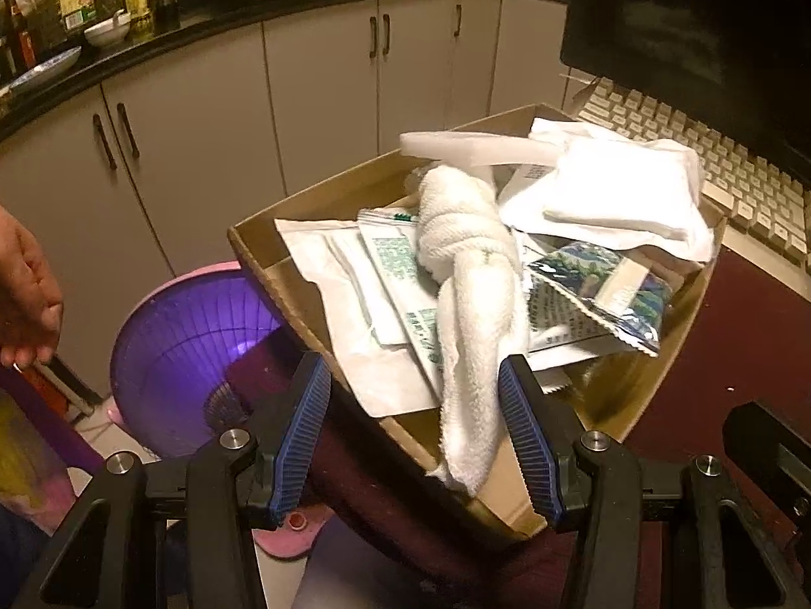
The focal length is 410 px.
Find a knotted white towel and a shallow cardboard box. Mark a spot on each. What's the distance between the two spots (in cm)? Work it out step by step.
Knotted white towel: pixel (466, 248), depth ~ 17.1 cm
Shallow cardboard box: pixel (612, 392), depth ~ 16.8 cm
Offset across the image ~ 9.7 cm
Depth offset = 17.1 - 16.8 = 0.3 cm
Distance = sqrt(offset across the image**2 + depth offset**2) = sqrt(9.7**2 + 0.3**2) = 9.7 cm
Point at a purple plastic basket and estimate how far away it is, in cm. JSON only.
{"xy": [179, 342], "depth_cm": 40.3}
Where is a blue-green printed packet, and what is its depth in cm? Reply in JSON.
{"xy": [604, 283], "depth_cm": 15.9}
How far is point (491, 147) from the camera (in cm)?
21.6
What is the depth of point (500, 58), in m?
1.487
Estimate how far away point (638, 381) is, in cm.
16.3
